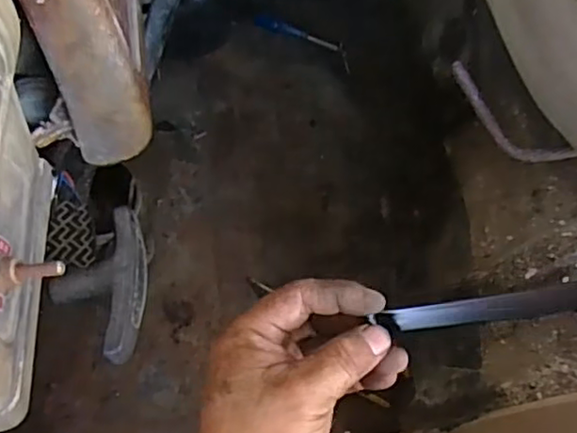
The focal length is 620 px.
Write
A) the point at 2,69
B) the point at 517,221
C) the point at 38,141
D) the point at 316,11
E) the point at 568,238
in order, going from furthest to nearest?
the point at 316,11, the point at 517,221, the point at 568,238, the point at 38,141, the point at 2,69

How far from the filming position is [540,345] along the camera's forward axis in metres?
0.49

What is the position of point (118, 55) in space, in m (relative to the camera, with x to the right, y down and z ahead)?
(-0.070, -0.067, 0.263)

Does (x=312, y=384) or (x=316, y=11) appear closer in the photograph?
(x=312, y=384)

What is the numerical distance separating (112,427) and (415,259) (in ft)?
1.16

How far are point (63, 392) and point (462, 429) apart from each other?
403 millimetres

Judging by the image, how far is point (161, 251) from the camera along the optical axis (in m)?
0.70

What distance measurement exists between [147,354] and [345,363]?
15.56 inches

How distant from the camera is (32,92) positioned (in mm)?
290

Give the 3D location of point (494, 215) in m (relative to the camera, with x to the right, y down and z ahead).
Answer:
(0.186, -0.001, 0.546)

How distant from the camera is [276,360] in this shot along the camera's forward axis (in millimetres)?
313

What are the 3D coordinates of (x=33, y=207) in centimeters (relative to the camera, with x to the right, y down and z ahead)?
(-11.5, -0.4, 28.5)

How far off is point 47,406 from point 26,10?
1.656 feet

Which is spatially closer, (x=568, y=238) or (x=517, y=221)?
(x=568, y=238)

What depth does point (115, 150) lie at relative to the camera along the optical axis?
0.31 metres

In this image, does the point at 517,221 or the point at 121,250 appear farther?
the point at 517,221

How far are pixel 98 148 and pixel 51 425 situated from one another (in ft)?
1.40

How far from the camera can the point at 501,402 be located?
0.50 metres

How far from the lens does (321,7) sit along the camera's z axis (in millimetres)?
779

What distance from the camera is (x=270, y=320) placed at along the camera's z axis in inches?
12.92

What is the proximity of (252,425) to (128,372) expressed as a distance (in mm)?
388

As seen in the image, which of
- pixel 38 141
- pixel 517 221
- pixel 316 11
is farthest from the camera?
pixel 316 11

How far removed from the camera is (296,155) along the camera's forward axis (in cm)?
73.8
